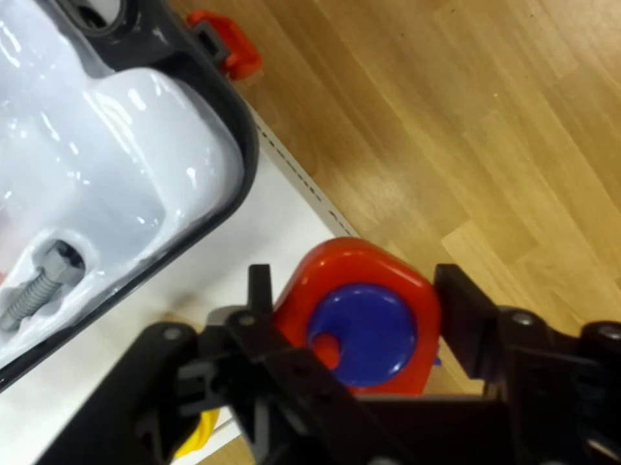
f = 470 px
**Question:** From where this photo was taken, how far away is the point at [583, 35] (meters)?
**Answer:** The point at [583, 35] sits about 0.320 meters away.

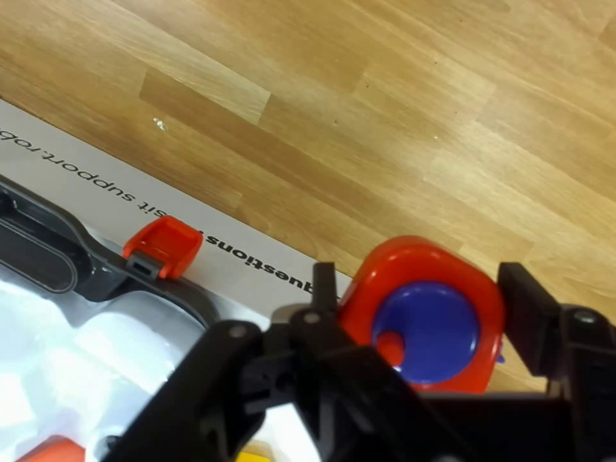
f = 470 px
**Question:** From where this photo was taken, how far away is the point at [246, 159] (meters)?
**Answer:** The point at [246, 159] sits about 0.370 meters away.

